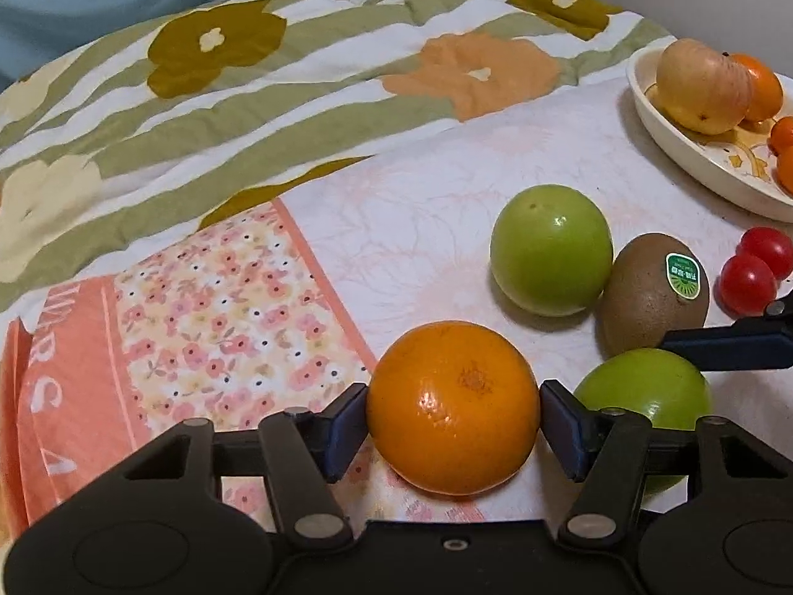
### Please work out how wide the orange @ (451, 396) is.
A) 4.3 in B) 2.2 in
B)

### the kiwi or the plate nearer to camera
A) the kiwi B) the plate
A)

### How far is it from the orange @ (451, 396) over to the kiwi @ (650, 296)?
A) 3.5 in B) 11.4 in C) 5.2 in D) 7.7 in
A)

